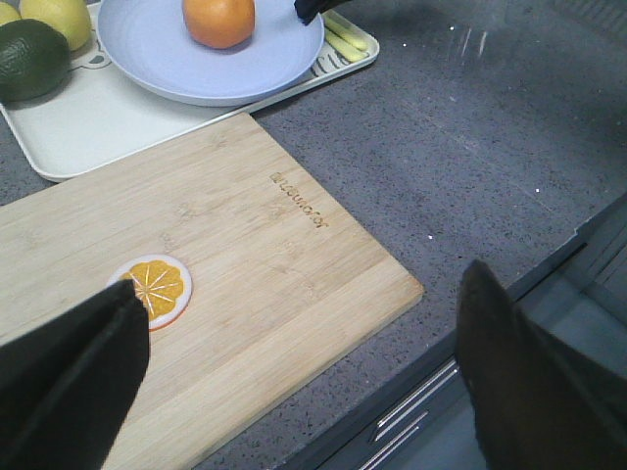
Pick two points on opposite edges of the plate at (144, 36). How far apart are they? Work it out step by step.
Actual span ≈ 20.9 cm
Opposite edges: (107, 53), (317, 53)
Span in pixels = 317 - 107 = 210 px
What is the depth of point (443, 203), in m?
0.412
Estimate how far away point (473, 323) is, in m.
0.098
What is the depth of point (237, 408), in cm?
27.8
